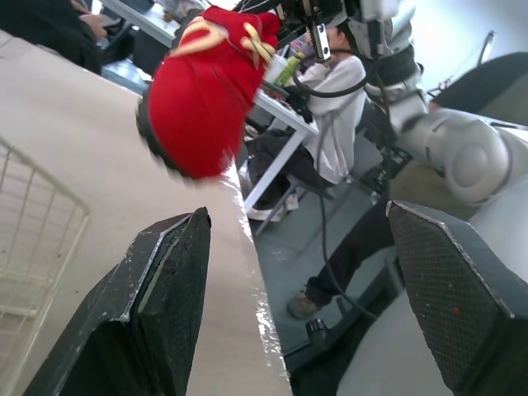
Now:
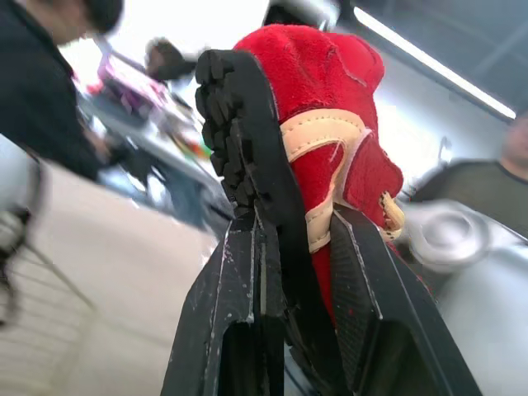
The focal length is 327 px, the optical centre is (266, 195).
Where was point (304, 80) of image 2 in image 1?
moved
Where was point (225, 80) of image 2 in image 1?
moved
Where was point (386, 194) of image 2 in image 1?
moved
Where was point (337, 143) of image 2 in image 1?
moved
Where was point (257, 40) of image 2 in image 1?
moved
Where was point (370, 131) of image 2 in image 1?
moved
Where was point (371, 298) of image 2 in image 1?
on the gripper
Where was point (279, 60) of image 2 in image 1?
moved
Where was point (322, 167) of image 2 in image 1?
moved
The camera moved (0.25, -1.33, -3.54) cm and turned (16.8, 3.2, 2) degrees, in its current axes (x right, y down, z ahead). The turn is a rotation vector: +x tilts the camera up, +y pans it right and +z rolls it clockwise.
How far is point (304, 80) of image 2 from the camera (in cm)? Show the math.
Match in image 1: it moved, so can't triangulate
Estimated depth ≈ 9.5 cm
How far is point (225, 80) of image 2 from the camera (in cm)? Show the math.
Match in image 1: it moved, so can't triangulate
Estimated depth ≈ 8.9 cm
